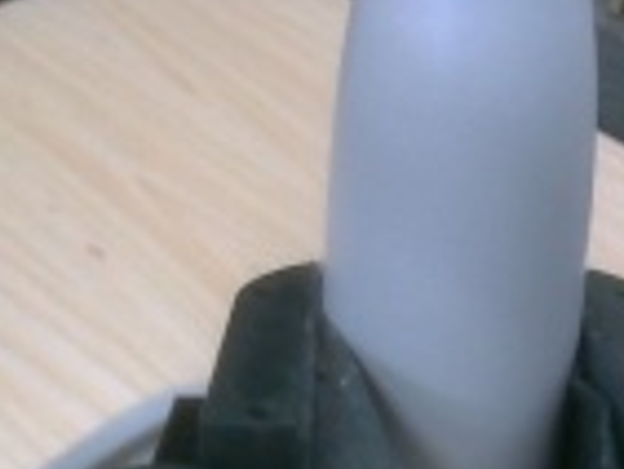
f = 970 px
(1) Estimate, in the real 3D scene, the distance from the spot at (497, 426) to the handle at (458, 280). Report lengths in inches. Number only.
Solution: 0.6
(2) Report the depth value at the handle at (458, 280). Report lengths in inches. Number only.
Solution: 3.3
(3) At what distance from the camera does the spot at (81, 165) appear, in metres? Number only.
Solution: 0.398
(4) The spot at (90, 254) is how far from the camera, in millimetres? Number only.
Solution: 361
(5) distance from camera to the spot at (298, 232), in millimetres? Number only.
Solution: 370
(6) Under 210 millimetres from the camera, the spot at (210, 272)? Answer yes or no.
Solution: no
